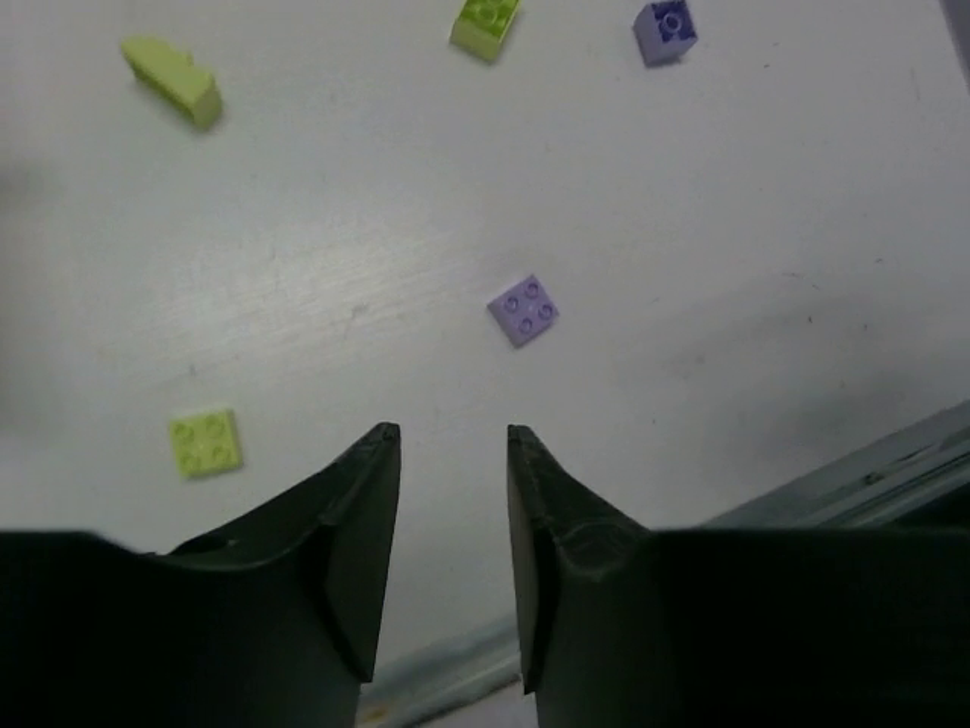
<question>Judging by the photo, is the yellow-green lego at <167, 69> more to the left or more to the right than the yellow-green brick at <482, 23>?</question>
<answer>left</answer>
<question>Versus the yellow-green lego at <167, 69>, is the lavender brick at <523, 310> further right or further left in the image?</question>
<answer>right</answer>
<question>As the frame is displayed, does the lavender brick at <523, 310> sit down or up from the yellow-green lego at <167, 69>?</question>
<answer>down</answer>
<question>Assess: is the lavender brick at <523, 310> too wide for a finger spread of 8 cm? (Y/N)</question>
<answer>N</answer>
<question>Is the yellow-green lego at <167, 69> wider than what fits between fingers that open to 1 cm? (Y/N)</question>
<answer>Y</answer>
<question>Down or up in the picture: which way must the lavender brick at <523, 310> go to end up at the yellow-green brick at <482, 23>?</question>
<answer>up</answer>
